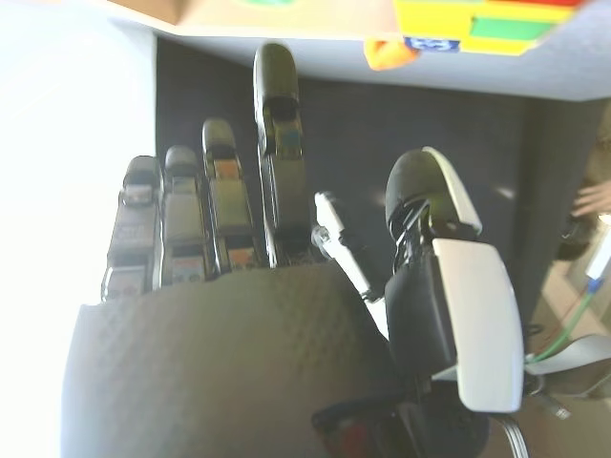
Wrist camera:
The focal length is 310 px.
**Question:** How far off is the point at [351, 21] from whoever took this picture in centimetres?
**Answer:** 17.0 centimetres

**Question:** Depth reading at the point at [556, 179] in centimetres?
**Answer:** 80.0 centimetres

**Question:** Is the point at [551, 159] nearer to the point the photo was taken from than the point at [432, 35]?
**Answer:** no

